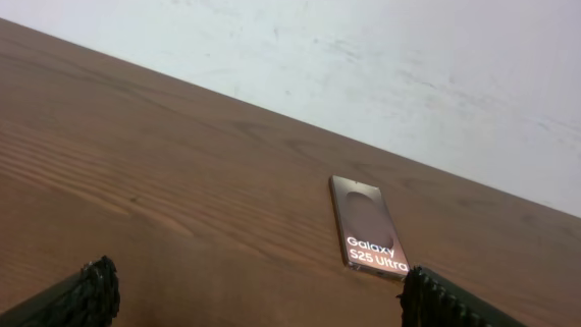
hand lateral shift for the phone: 124 mm to the right
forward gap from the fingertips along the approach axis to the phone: 224 mm
